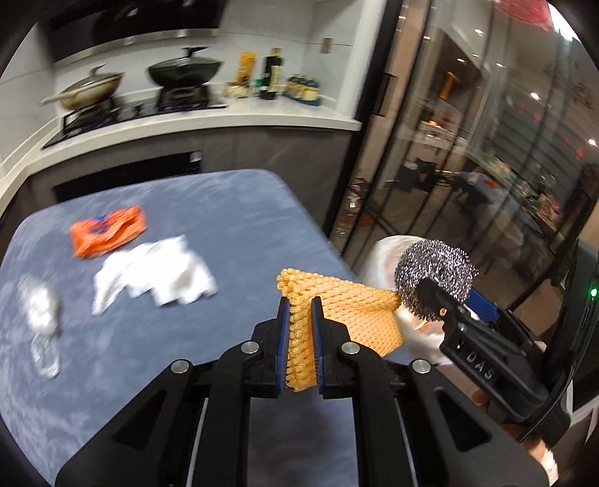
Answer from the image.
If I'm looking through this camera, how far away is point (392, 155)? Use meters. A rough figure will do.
0.83
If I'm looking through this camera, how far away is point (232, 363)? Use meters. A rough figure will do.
0.07
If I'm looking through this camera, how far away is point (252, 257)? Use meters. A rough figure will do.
0.32
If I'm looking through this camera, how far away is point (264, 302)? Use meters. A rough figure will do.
0.27
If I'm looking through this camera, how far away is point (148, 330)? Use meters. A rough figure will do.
0.20
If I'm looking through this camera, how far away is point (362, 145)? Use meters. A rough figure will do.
0.99
